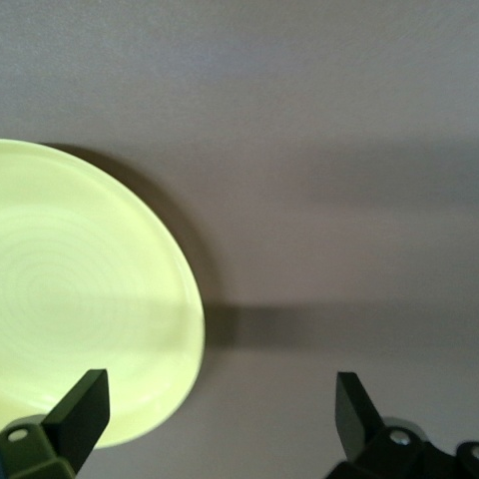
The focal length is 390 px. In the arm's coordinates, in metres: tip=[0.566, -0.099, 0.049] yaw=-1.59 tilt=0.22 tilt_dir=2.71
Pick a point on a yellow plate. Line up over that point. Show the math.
Yellow plate: pixel (60, 278)
Where the gripper would land: (240, 316)
Error right in the image: about -0.100 m
Error up in the image: about 0.022 m
Image right, in the arm's axes = (cos(yaw), sin(yaw)) = (cos(-1.59), sin(-1.59)) = (-0.019, -1.000)
Image up, in the arm's axes = (-sin(yaw), cos(yaw)) = (1.000, -0.019)
Move = error right * image right + error up * image up = -0.100 * (-0.019, -1.000) + 0.022 * (1.000, -0.019) = (0.024, 0.100) m
New position = tip + move = (0.566, -0.099) + (0.024, 0.100) = (0.590, 0.001) m
Distance to move = sqrt(0.024^2 + 0.100^2) = 0.103 m
Lined up before moving (within 0.02 m)? 0.103 >= 0.02, so no
